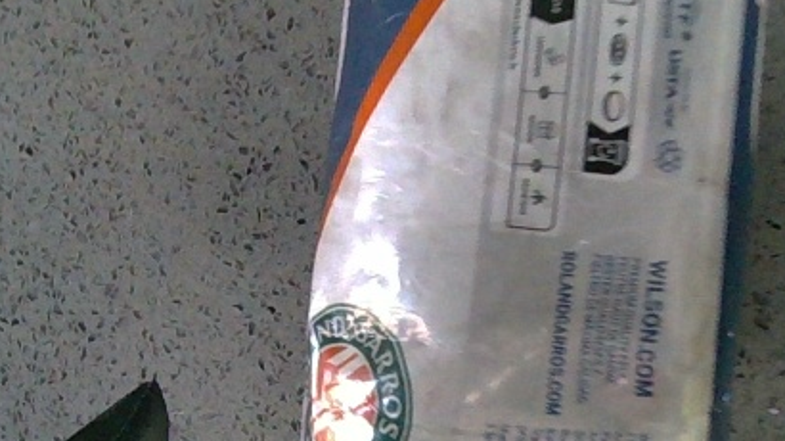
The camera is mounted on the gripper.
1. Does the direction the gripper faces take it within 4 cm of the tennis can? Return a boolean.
True
